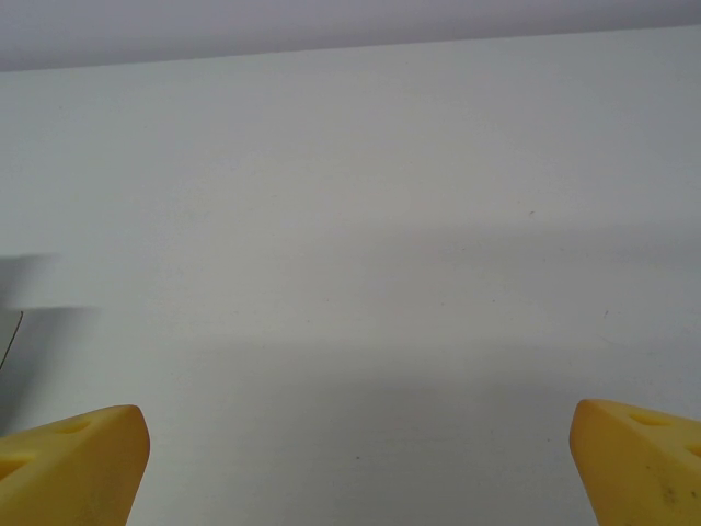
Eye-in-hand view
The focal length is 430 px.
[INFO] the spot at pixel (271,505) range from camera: 15.0 cm
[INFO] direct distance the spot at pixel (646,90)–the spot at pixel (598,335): 22.7 cm
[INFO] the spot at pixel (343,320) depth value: 19.8 cm
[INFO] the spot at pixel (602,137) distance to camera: 27.4 cm
